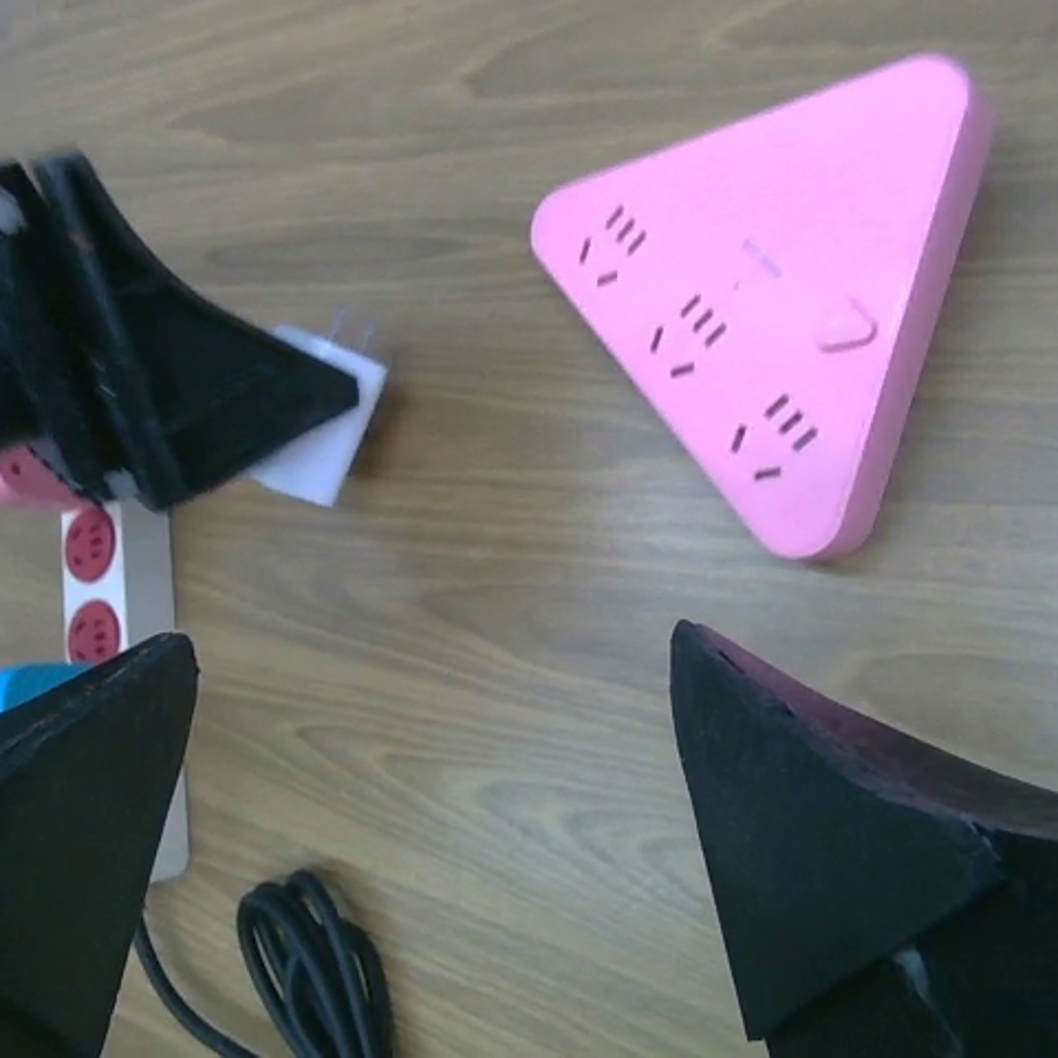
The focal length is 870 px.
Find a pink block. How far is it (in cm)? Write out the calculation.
Pixel: (757, 265)
Opposite edges: (741, 125), (881, 503)
Span in the image = sqrt((881 - 741)^2 + (503 - 125)^2) = 403 px
Real span: about 11.6 cm
Depth = focal length * real span / span in the image = 870 * 11.6 / 403 = 25.0 cm
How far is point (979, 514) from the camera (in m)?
0.246
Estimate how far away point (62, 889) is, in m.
0.101
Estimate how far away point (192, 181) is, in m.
0.442
